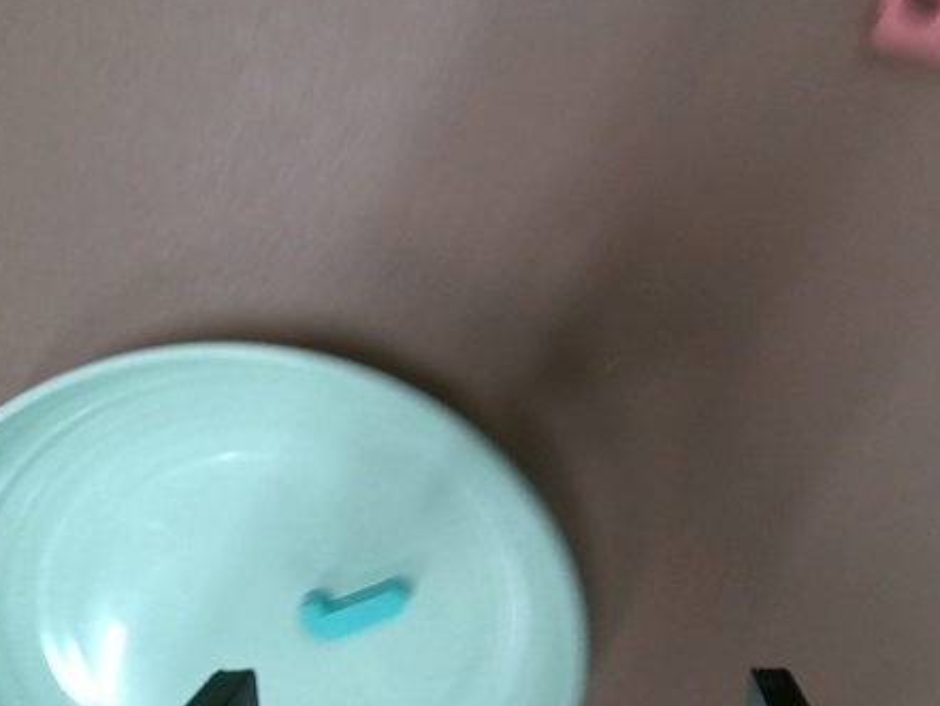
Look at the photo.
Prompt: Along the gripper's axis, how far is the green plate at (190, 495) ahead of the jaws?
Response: 8.1 centimetres

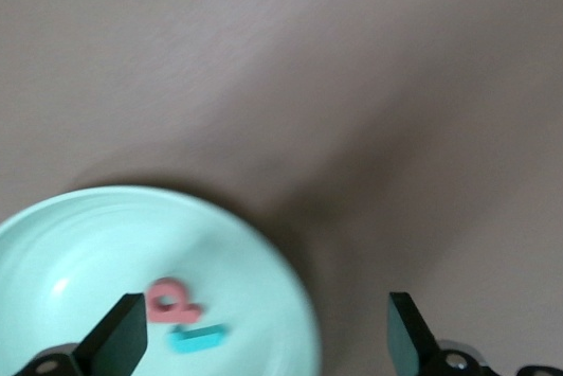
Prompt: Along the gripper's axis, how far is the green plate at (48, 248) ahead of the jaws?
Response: 6.0 centimetres

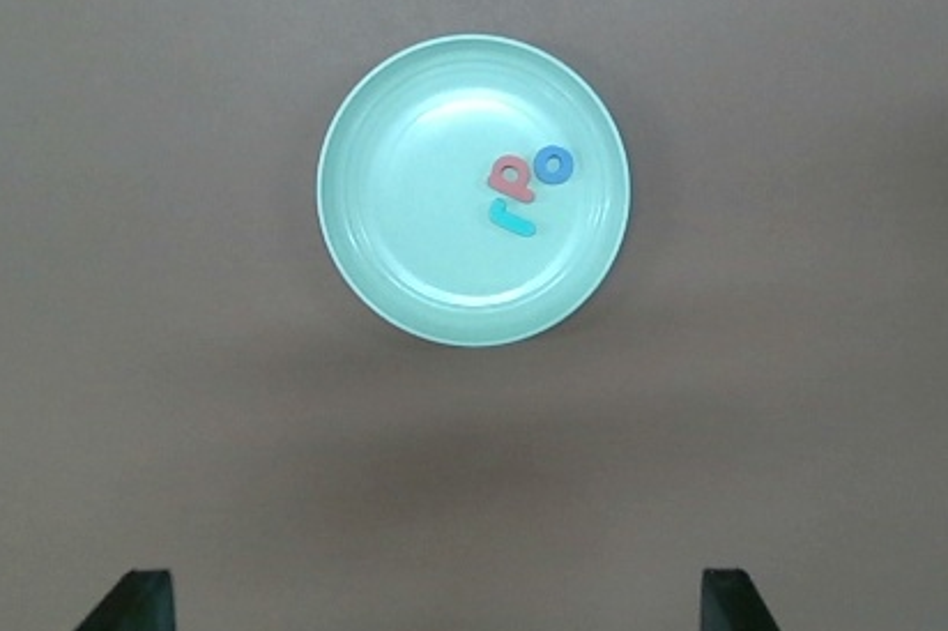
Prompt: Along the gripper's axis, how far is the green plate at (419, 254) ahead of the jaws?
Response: 42.7 centimetres

